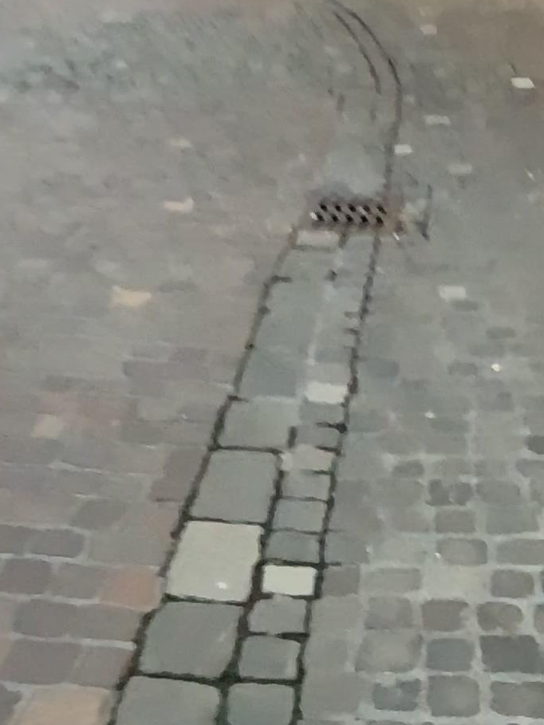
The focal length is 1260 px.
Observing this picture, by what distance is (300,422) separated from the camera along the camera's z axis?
281cm

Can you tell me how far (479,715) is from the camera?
1.89m

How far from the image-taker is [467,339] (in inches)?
126

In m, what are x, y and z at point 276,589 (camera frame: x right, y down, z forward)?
(0.01, 0.39, 2.23)

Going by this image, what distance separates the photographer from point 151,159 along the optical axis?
457 centimetres

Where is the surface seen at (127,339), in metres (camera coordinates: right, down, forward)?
(-0.37, -0.06, 3.21)

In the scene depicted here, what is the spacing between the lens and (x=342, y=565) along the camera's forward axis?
2293 millimetres

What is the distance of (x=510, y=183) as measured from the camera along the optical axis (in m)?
4.34

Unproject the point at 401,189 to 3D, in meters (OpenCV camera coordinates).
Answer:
(0.45, -0.60, 4.31)

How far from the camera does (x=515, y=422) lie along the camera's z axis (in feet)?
9.10

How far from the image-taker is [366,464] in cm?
263

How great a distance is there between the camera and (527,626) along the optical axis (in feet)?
6.85
